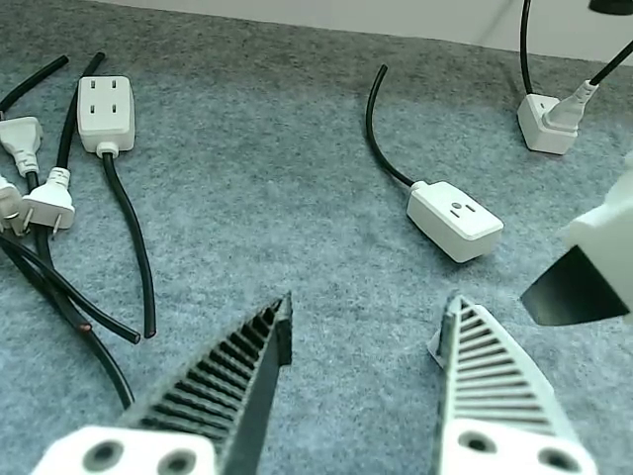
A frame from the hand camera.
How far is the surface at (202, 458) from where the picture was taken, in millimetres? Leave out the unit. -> 71
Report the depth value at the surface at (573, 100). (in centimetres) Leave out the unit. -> 31.1
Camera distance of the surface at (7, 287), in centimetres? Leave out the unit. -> 20.6
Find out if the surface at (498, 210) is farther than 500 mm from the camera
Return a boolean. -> false
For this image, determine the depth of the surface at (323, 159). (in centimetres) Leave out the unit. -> 29.4
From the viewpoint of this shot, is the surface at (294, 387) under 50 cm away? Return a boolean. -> true
